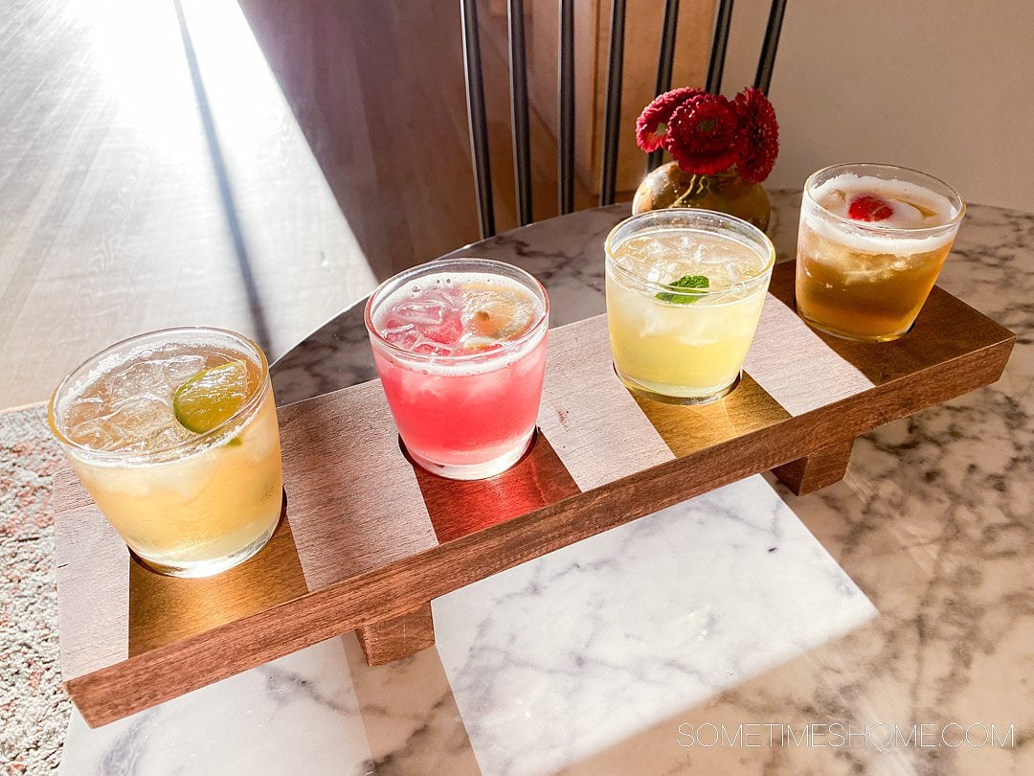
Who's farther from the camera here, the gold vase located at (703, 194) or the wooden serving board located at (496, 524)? the gold vase
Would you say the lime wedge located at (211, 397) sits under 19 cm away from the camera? no
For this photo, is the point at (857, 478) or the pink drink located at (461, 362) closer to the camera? the pink drink located at (461, 362)
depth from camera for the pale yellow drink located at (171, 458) approximately 42.8 cm
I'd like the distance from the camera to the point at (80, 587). approximately 46.3 cm
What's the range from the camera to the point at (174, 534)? approximately 45.0 cm
